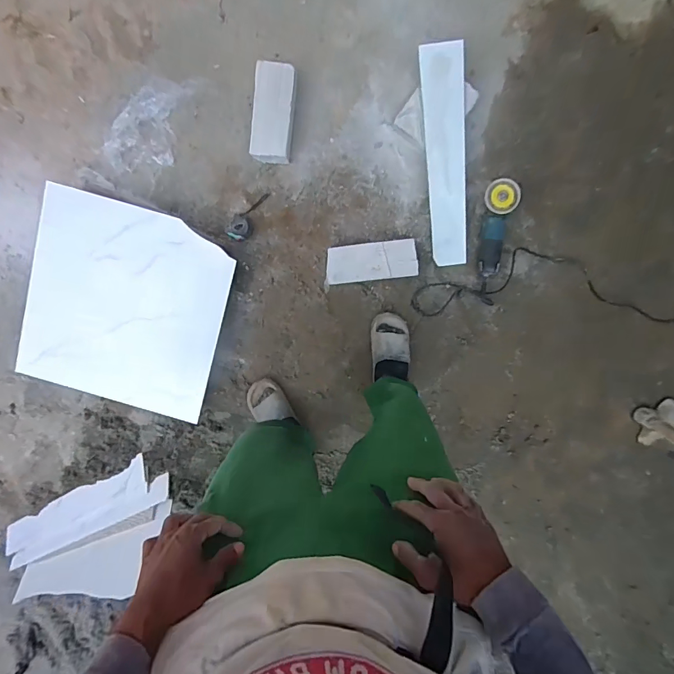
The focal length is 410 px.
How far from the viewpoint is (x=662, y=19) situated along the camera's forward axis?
122.9cm

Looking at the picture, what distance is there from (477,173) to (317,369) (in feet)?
2.645

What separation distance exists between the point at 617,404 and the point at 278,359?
45.09 inches

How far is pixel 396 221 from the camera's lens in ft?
4.343

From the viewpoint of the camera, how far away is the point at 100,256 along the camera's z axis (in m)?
1.288

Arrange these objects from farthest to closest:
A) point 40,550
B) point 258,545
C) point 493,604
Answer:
point 40,550
point 258,545
point 493,604

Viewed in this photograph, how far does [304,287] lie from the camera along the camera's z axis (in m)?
1.338

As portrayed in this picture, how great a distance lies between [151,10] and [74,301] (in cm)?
96.5

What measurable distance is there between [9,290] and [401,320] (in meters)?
1.357

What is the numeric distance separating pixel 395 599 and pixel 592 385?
1.217 m

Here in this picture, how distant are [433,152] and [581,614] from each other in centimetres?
170.9

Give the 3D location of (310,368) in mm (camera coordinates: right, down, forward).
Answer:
(-88, 103, 1355)

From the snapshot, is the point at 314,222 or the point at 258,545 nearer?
the point at 258,545

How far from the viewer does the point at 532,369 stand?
4.695ft

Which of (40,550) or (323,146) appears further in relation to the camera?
(40,550)

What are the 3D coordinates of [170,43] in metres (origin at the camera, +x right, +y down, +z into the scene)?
(-0.540, -0.951, 1.326)

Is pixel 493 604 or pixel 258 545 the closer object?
pixel 493 604

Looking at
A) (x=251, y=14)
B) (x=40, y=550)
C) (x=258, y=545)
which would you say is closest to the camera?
(x=258, y=545)

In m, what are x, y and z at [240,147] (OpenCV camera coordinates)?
(-0.315, -0.614, 1.329)

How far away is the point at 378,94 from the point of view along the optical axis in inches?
51.26

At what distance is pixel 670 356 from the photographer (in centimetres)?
133.9

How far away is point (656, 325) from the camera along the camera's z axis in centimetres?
132.4

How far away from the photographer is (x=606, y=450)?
4.666ft
